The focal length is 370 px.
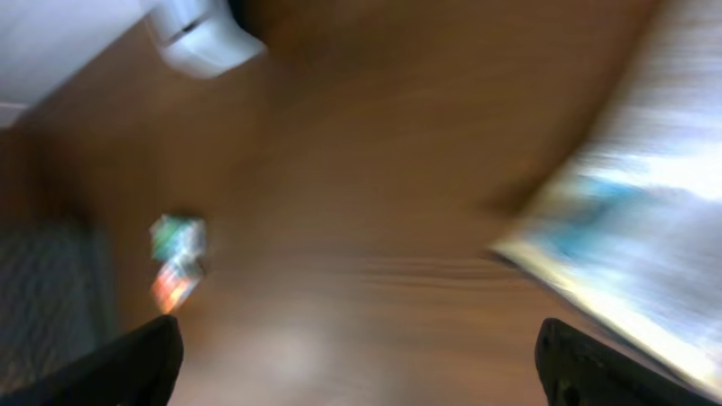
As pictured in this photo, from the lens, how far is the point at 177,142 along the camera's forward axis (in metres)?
0.56

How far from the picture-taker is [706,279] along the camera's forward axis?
0.764 ft

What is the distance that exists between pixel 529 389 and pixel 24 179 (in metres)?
1.12

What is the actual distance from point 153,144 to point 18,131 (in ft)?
1.87

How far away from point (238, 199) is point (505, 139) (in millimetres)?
343

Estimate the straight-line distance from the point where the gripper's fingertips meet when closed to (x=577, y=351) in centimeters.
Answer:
5.0

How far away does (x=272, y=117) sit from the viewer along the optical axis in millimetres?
442

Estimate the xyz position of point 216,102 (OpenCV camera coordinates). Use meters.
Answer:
(-0.194, -0.137, 0.500)

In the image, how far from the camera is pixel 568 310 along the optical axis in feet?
0.92

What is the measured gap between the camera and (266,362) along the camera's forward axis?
1.586 ft

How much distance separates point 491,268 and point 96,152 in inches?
30.71

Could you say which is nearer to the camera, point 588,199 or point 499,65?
point 588,199

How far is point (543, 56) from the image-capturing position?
0.28 m

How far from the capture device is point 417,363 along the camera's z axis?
0.36 metres

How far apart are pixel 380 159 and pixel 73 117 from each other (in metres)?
0.77

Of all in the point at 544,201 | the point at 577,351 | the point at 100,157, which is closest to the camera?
the point at 577,351

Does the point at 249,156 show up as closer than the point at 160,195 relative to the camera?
Yes

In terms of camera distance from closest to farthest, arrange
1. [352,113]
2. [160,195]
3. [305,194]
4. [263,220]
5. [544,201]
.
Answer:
[544,201] < [352,113] < [305,194] < [263,220] < [160,195]

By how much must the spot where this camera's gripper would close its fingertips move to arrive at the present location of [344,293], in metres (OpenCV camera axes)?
(-0.014, 0.066, 0.305)

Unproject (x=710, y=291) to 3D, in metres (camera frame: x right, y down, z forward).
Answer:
(0.225, 0.058, 0.232)

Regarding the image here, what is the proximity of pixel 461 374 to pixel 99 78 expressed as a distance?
0.80 metres

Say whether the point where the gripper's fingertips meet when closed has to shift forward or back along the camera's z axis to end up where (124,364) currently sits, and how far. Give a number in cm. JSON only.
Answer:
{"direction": "back", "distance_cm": 2.2}

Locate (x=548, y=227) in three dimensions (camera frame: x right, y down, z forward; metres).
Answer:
(0.148, 0.020, 0.282)

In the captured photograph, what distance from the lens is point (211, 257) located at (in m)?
0.53

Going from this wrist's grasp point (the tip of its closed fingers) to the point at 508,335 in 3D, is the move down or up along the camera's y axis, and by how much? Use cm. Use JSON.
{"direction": "down", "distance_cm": 7.8}

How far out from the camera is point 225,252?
1.690ft

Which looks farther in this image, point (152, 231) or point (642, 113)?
point (152, 231)
